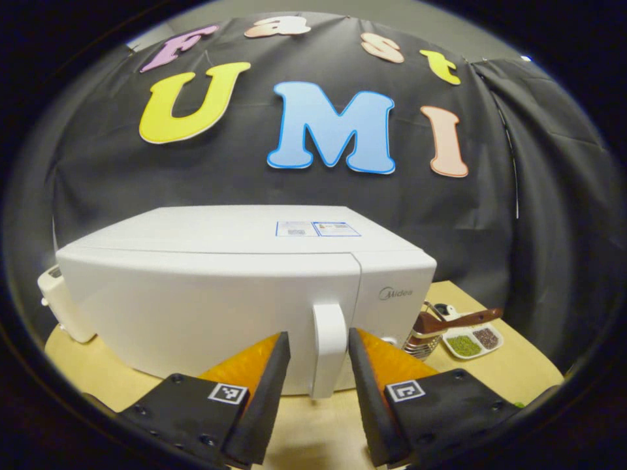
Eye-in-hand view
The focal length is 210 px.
From the viewpoint of this photo, the microwave at 225,294 is 13 cm away.
Between the spot at pixel 432,199 and the spot at pixel 450,331, the object deeper in the scene is the spot at pixel 432,199.
As the crow flies, the spot at pixel 388,198 to the spot at pixel 206,291 is 53 cm.
